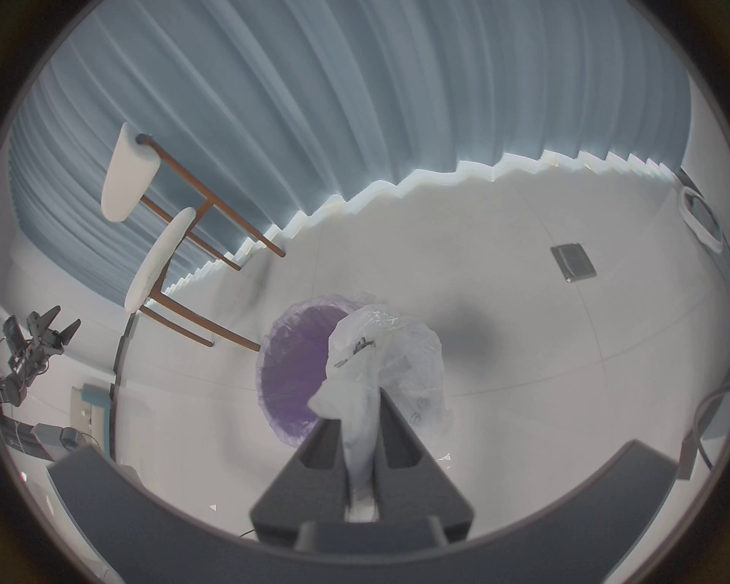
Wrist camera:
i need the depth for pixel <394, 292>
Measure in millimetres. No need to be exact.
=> It's roughly 558 millimetres from the lens.
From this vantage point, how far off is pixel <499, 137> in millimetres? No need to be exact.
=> That's 487 millimetres.
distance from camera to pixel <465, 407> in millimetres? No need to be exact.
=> It's 358 millimetres away.
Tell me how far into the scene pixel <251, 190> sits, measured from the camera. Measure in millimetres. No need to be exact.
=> Close to 705 millimetres.
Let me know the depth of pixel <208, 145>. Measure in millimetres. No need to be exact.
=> Estimated at 497 millimetres.
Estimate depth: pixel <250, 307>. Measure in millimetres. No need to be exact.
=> The camera is 773 millimetres from pixel <250, 307>.
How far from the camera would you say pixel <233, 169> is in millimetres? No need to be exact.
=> 610 millimetres, roughly.
